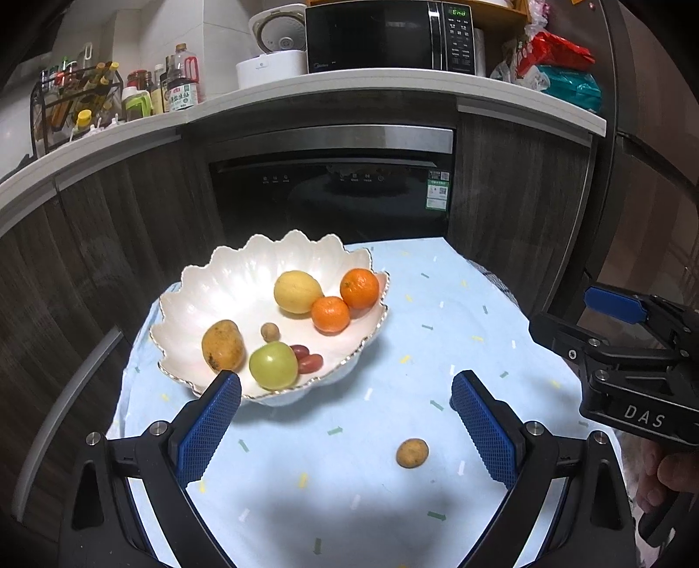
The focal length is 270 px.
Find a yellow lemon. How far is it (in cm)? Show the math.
Location: (297, 290)
Edges: (282, 310), (310, 275)
Span in pixels = √((310 - 282)² + (310 - 275)²) = 45 px
True span ≈ 5.5 cm
Depth = focal length · true span / span in pixels = 270 · 5.5 / 45 = 33.0 cm
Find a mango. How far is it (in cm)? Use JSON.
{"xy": [223, 344], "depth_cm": 25.8}
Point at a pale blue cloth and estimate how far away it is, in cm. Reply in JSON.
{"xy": [415, 331], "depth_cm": 31.9}
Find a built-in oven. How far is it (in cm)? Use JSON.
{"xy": [331, 184], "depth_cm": 54.0}
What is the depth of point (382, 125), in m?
0.434
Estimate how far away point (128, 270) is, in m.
0.436
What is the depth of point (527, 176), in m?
0.408
